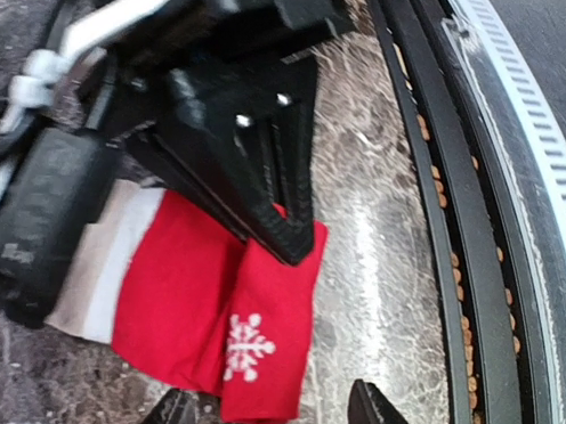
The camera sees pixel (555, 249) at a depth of 18.4 centimetres.
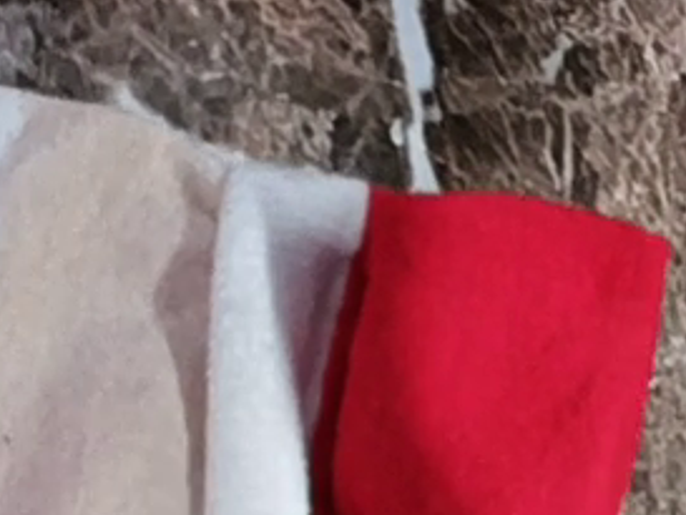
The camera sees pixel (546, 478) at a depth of 7.6 centimetres.
